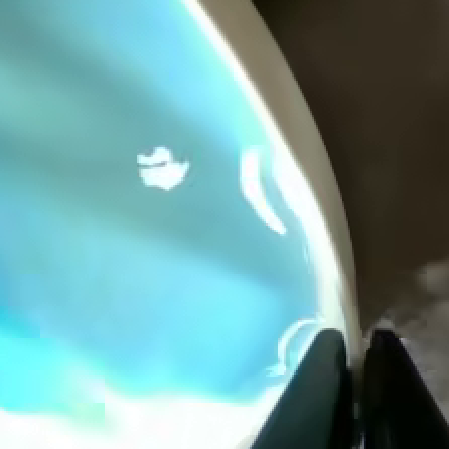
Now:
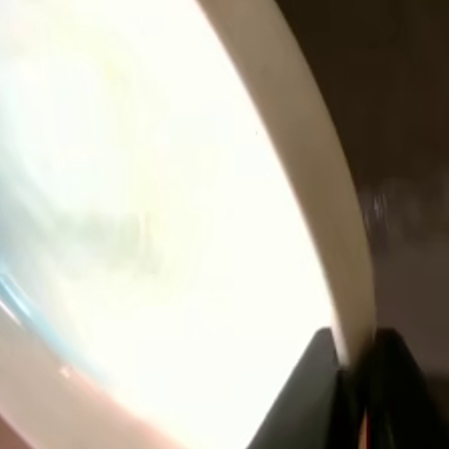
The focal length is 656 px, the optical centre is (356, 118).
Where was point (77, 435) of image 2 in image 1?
out of view
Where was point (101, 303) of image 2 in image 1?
out of view
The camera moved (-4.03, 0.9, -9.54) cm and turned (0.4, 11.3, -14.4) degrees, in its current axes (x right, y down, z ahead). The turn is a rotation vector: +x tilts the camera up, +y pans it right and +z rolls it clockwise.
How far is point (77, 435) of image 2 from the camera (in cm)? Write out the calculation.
In image 1: out of view, so can't triangulate
Depth ≈ 15.1 cm
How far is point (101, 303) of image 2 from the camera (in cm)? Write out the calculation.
In image 1: out of view, so can't triangulate
Depth ≈ 13.9 cm
